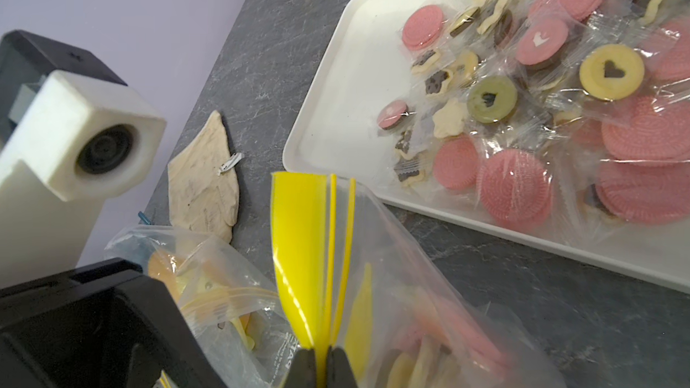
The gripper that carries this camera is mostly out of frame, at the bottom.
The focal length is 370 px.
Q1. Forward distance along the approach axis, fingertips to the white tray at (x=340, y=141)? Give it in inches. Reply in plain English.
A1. Along the tool axis, the white tray at (x=340, y=141) sits beyond the tool tip by 11.6 inches.

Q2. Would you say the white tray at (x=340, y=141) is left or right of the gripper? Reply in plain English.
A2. Relative to my fingers, the white tray at (x=340, y=141) is on my right.

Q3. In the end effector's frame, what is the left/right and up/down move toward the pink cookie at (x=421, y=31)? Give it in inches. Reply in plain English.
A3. The sideways and vertical offset from the gripper's axis to the pink cookie at (x=421, y=31) is 4.0 inches right and 1.2 inches up.

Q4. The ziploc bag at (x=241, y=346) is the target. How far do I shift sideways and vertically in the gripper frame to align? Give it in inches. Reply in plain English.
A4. The sideways and vertical offset from the gripper's axis to the ziploc bag at (x=241, y=346) is 2.9 inches left and 8.8 inches down.

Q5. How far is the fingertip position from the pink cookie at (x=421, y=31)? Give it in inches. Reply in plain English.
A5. Right now, the pink cookie at (x=421, y=31) is 13.3 inches from the gripper tips.

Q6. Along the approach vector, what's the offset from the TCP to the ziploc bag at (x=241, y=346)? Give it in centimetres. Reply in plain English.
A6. Measured along the approach axis, the fingertips are short of the ziploc bag at (x=241, y=346) by 18.5 centimetres.

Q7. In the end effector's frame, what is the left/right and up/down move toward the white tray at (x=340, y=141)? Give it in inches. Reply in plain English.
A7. Aligning the claw with the white tray at (x=340, y=141) in the tool frame takes 0.9 inches right and 2.7 inches down.

